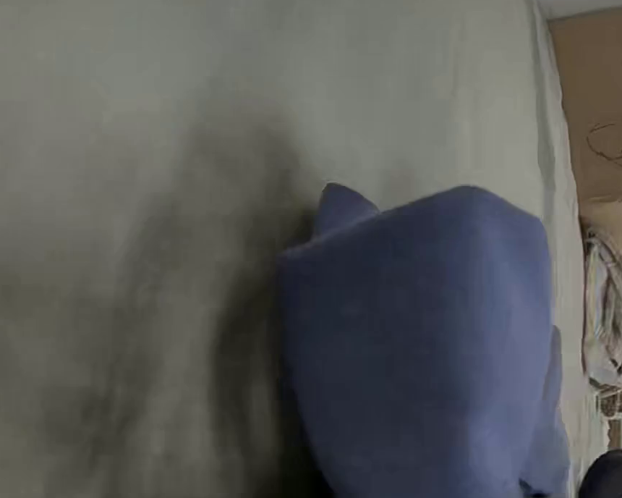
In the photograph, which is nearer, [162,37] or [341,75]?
[162,37]

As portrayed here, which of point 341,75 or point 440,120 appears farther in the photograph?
point 440,120

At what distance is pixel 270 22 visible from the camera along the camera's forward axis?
0.095 metres

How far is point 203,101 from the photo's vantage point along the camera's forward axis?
0.079 meters

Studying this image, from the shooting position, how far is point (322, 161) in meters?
0.105

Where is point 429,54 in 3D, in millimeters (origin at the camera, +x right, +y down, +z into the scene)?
(47, -88, 167)

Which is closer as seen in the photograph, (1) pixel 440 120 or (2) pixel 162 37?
(2) pixel 162 37

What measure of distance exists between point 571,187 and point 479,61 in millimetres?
512

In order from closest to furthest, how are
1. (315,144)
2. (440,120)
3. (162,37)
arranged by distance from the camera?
(162,37)
(315,144)
(440,120)

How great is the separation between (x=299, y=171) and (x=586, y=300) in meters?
0.683

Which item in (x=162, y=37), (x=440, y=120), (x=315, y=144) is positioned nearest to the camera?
(x=162, y=37)

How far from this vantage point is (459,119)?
0.188m

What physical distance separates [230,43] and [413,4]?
115 mm

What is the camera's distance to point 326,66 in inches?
4.36

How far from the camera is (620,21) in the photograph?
75.8cm

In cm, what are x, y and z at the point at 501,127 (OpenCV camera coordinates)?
(12.2, -8.5, 24.9)

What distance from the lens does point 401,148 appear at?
0.450ft

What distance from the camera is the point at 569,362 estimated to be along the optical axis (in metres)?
0.400

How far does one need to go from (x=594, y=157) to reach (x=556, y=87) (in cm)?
17.4

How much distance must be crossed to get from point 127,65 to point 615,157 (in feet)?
2.978

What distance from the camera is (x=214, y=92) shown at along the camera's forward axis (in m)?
0.081

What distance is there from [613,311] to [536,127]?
48.6 cm

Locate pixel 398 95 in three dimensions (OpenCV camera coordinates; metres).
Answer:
(0.029, -0.056, 0.141)
